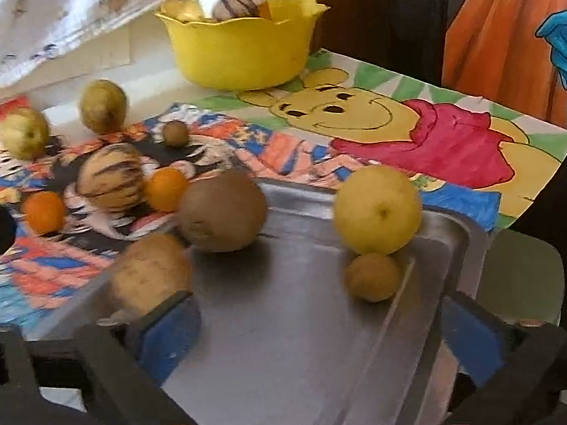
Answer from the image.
Would you be wrong to say the yellow fruit at (377, 208) is in neither the centre nor the left of the picture? Format: JSON
=> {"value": "no"}
Swinging the camera left or right: which one points it more at the small brown fruit at (373, 275)? Format: JSON
=> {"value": "right"}
